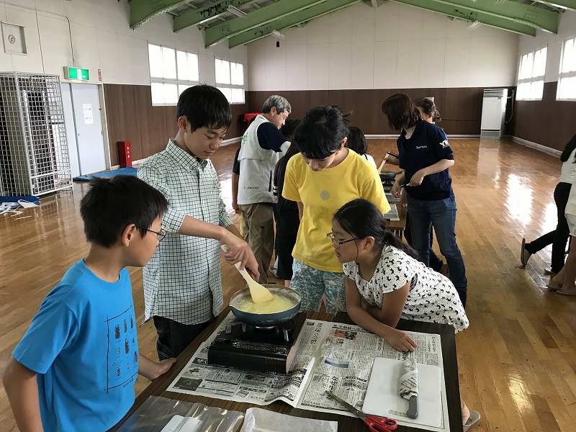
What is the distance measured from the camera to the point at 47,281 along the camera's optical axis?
3773 millimetres

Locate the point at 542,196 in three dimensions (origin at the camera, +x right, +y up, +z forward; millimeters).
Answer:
(3802, 296, 6668)

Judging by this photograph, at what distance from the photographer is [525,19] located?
1185 cm

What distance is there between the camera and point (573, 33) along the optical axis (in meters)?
10.4

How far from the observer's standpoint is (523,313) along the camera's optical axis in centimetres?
312

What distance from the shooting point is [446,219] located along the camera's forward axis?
9.57 feet

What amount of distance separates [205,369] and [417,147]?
2181 mm

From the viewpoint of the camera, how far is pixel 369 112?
55.2ft

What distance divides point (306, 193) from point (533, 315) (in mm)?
2100

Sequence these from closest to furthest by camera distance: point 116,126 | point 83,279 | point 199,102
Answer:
point 83,279 < point 199,102 < point 116,126

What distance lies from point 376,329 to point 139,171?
99 centimetres

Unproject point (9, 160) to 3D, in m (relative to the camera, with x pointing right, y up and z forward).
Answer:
(-4.32, 0.85, 6.92)

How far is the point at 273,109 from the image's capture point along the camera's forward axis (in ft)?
10.7

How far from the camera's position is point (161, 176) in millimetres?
1560

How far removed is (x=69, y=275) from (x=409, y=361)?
3.02 feet

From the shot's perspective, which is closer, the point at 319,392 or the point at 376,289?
the point at 319,392

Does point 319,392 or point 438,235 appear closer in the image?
point 319,392

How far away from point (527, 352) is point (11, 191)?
288 inches

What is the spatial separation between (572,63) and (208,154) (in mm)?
11857

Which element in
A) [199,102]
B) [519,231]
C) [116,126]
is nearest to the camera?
[199,102]

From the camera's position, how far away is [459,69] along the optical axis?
1569 centimetres

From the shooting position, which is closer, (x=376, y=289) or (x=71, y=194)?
(x=376, y=289)

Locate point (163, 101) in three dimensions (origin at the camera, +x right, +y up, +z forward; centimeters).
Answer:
(-328, 304, 1180)
